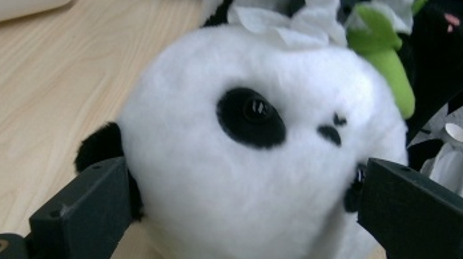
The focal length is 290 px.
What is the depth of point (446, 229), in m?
0.063
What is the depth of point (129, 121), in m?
0.095
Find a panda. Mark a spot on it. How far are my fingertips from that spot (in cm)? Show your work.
Where the fingertips would meet: pixel (245, 169), depth ~ 11.2 cm
Panda: pixel (260, 116), depth ~ 9.9 cm
Forward = object depth - fingertip depth = 9.9 - 11.2 = -1.3 cm
Right of the fingertips ~ 0.4 cm
Down from the fingertips ~ -1.9 cm
Total distance = sqrt(forward**2 + right**2 + down**2) = sqrt((-1.3)**2 + 0.4**2 + (-1.9)**2) = 2.3 cm
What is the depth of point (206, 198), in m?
0.093
